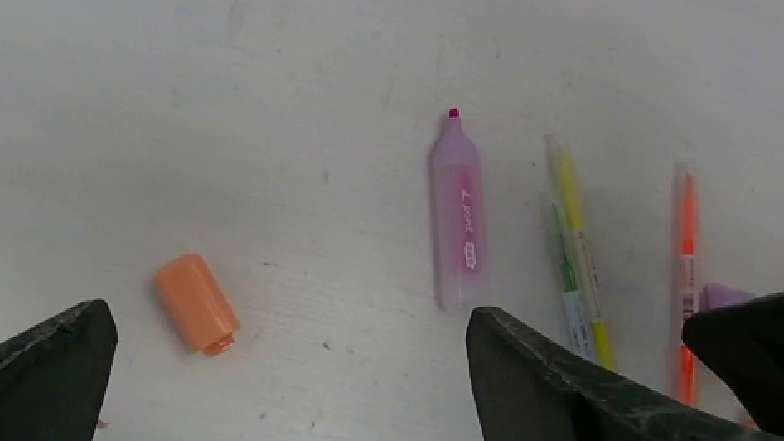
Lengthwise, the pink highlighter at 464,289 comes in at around 10.0 cm.
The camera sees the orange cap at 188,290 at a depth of 28.2 cm.
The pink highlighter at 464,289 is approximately 2.3 cm in width.
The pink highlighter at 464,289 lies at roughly 31.2 cm from the camera.
